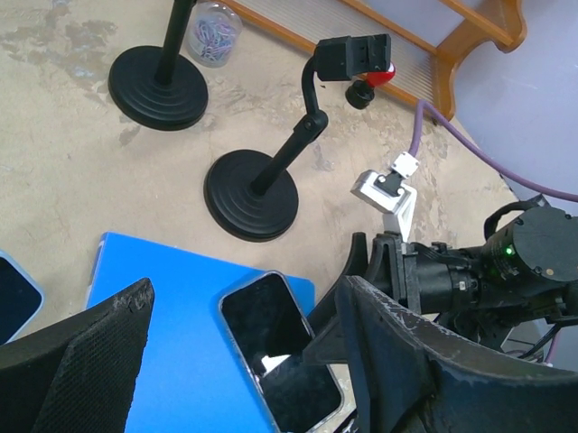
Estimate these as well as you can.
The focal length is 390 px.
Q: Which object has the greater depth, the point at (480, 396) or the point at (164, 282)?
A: The point at (164, 282)
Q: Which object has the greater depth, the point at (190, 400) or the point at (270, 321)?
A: The point at (270, 321)
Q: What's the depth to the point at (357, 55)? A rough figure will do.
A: 297 millimeters
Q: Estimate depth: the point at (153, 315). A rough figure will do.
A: 336 millimeters
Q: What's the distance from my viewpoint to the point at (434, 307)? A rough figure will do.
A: 331 millimeters
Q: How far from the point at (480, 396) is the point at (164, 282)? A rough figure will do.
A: 330 millimeters
